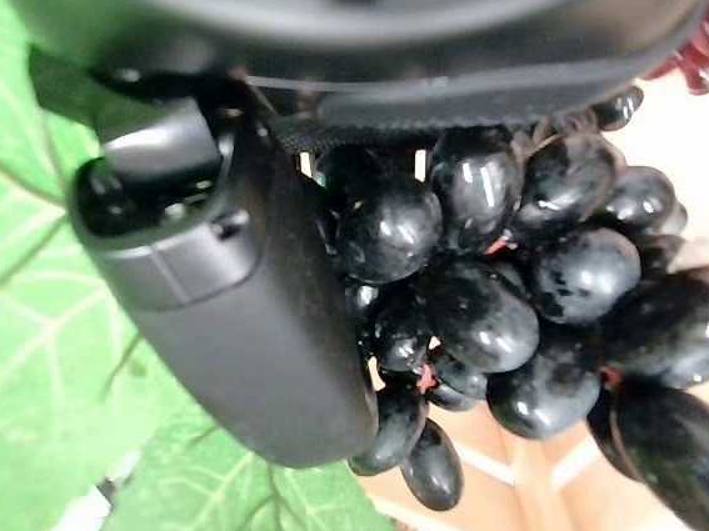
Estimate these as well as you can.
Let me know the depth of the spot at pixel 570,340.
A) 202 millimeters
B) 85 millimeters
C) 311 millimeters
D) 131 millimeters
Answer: B
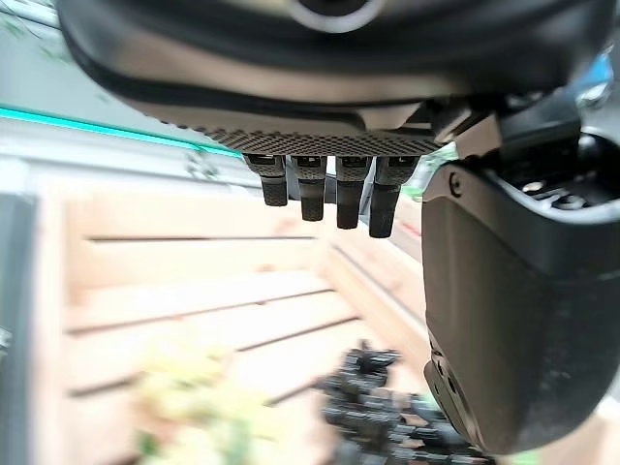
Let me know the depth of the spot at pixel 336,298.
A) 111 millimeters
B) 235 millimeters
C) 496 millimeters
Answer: C
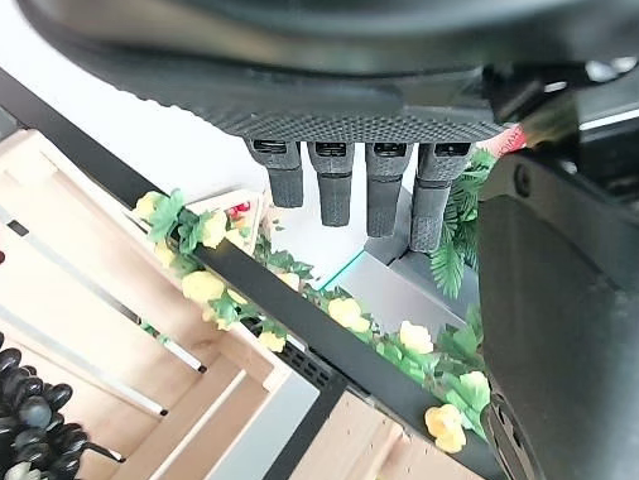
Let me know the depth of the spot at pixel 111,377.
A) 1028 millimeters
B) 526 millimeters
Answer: B
